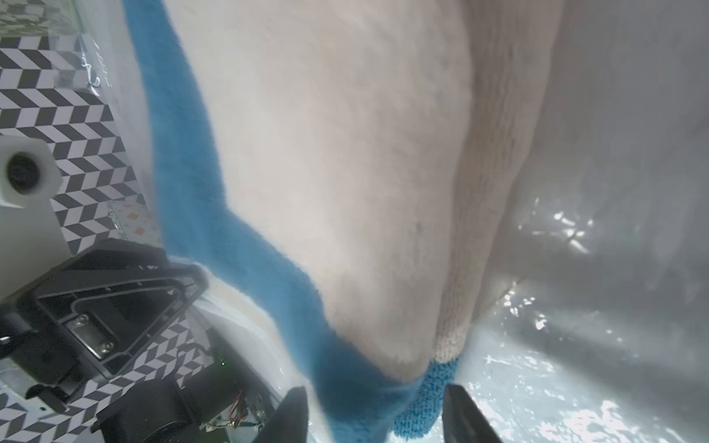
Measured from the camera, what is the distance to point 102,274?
0.166 m

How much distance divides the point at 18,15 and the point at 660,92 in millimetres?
628

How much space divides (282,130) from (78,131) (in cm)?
65.0

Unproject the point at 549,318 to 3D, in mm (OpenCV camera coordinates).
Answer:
(57, 27, 90)

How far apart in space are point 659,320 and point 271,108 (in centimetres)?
10.2

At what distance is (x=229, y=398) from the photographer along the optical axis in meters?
0.388

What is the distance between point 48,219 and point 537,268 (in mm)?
274

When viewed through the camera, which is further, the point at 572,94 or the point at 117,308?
the point at 117,308

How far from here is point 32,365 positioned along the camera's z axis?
0.524 ft

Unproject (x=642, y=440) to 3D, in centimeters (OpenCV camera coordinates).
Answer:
(7.9, 5.6, 8.5)

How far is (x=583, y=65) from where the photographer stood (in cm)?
6.5

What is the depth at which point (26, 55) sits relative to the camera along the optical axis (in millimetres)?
432

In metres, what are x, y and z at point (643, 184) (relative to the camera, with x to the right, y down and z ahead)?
(0.061, -0.007, 0.066)

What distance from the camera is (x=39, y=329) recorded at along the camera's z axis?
0.520 ft

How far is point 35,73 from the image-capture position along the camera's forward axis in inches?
17.49

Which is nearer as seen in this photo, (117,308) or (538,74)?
(538,74)

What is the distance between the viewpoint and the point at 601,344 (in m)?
0.083

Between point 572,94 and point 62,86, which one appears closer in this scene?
point 572,94

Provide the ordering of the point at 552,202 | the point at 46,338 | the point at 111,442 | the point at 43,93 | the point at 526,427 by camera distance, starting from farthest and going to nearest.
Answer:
the point at 43,93 > the point at 111,442 > the point at 46,338 > the point at 526,427 > the point at 552,202

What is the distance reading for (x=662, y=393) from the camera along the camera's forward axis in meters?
0.077

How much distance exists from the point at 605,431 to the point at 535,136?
8.5cm

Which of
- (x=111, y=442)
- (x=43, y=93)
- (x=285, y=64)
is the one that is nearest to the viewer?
(x=285, y=64)

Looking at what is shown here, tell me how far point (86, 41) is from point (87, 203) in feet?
0.972
